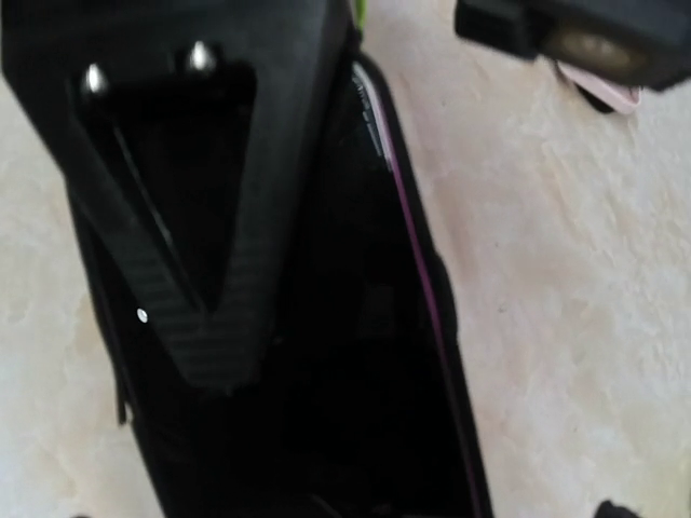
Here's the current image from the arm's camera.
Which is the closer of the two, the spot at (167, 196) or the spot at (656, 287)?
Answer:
the spot at (167, 196)
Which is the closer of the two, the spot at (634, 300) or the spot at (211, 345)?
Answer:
the spot at (211, 345)
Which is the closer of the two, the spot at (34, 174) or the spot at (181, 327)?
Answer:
the spot at (181, 327)
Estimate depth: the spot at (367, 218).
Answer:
10.8 centimeters
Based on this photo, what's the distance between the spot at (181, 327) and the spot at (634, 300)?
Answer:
30.1 centimeters
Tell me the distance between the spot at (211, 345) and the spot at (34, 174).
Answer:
15.7 centimeters
